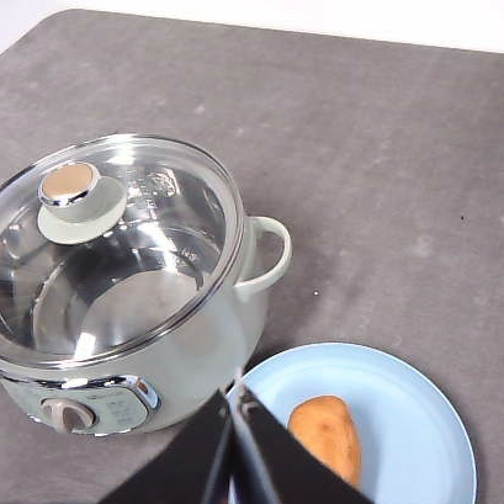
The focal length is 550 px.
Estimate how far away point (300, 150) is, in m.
0.66
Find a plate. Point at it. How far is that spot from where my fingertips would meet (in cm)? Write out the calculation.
Where the fingertips would meet: pixel (233, 401), depth ≈ 13.4 cm
Plate: pixel (417, 452), depth ≈ 42.5 cm
Ahead = object depth − fingertip depth = 42.5 − 13.4 = 29.1 cm
Right of the fingertips ≈ 14.0 cm
Down from the fingertips ≈ 9.5 cm
Total distance = √(ahead² + right² + down²) = √(29.1² + 14.0² + 9.5²) = 33.7 cm
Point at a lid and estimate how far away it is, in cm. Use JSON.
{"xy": [96, 215], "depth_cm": 41.3}
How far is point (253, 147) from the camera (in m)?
0.68
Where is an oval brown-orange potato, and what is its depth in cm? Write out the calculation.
Location: (321, 424)
Edges: (302, 403), (360, 461)
Span in pixels = √((360 − 302)² + (461 − 403)²) = 82 px
Actual span ≈ 5.8 cm
Depth = focal length × actual span ÷ span in pixels = 550 × 5.8 ÷ 82 = 38.9 cm
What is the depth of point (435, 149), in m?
0.62
